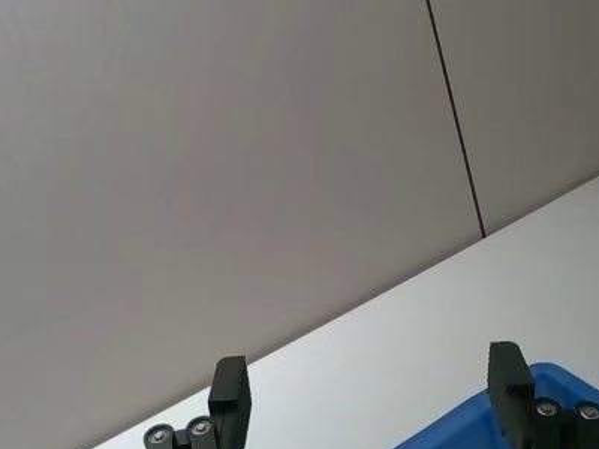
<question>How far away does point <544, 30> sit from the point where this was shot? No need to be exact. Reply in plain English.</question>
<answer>That's 61 cm.</answer>
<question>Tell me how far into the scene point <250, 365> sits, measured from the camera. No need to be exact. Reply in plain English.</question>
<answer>It's about 55 cm away.</answer>
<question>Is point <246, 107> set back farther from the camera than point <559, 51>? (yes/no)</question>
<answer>No</answer>
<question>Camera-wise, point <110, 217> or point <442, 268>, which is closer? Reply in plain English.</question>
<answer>The nearer one is point <110, 217>.</answer>
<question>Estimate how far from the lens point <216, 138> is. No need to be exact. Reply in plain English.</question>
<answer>The camera is 50 cm from point <216, 138>.</answer>
